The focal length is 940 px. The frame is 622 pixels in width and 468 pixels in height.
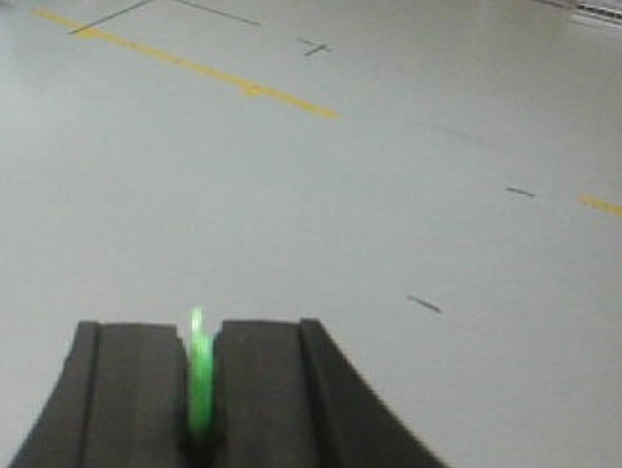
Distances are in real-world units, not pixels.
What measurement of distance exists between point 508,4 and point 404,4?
17.49 inches

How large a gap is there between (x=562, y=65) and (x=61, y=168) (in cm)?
178.6

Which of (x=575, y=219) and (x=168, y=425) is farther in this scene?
(x=575, y=219)

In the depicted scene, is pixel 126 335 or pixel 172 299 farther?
pixel 172 299

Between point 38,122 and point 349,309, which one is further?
point 38,122

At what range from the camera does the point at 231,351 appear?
112 mm

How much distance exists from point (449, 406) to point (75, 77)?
4.680 ft

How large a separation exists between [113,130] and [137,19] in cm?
79.0

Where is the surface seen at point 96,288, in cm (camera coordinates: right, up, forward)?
(-41.0, -10.6, 178.4)

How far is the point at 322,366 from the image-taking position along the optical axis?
0.110m

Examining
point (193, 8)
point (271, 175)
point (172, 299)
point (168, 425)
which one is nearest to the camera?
point (168, 425)

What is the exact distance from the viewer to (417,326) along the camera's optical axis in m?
1.871

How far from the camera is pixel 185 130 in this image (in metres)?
2.390

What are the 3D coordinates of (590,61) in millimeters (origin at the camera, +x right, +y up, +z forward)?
(926, 581, 3245)

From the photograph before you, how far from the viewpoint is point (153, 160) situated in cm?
222.4

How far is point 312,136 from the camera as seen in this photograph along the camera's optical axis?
2473 millimetres

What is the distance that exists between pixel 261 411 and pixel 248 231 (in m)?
1.946

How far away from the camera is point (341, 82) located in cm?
279.8

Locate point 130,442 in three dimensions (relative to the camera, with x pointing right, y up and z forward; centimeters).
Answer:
(-1.8, -2.1, 9.6)

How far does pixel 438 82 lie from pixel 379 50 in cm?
26.3

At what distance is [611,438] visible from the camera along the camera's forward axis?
1707 mm

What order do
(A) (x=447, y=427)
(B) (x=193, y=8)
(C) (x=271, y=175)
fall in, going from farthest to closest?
(B) (x=193, y=8)
(C) (x=271, y=175)
(A) (x=447, y=427)

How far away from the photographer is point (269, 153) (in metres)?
2.355
